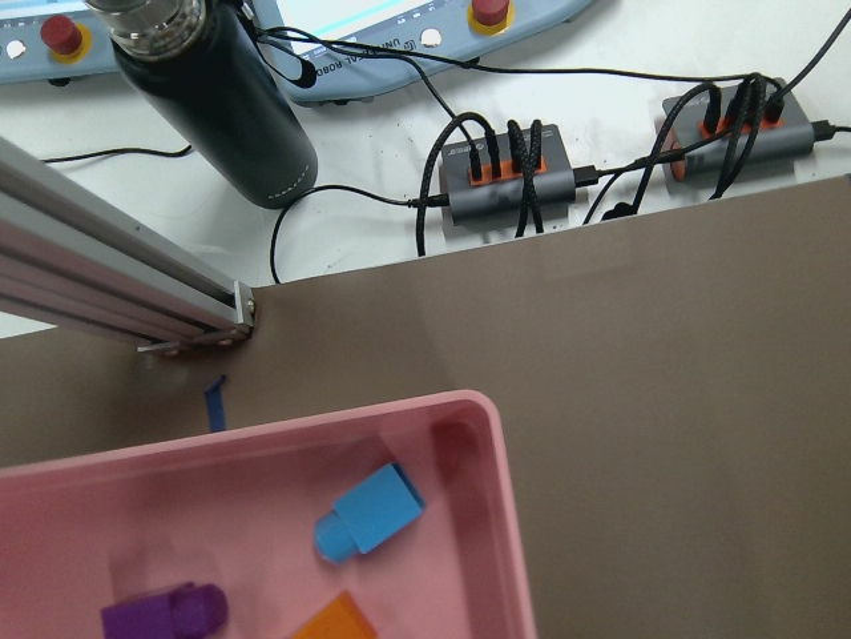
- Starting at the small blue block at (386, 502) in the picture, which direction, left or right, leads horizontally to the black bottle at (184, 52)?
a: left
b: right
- a
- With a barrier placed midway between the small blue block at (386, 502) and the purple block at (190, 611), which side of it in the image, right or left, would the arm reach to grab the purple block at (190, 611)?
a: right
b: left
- b
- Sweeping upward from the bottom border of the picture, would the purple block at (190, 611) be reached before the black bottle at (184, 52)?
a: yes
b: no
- a
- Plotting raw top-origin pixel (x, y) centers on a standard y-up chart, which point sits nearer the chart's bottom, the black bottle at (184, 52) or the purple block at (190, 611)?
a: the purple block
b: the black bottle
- b
